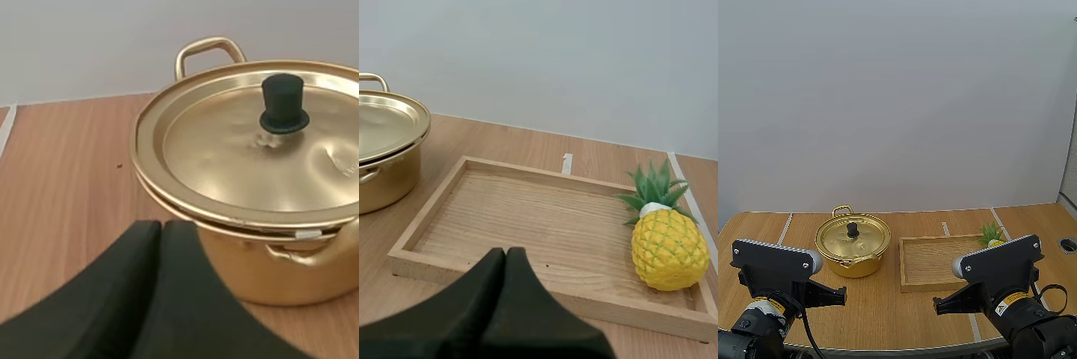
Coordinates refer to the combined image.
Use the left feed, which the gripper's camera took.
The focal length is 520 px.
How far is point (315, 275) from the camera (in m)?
0.250
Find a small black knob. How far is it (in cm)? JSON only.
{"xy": [283, 102], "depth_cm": 27.3}
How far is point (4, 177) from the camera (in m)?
0.393
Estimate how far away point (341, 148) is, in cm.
27.0
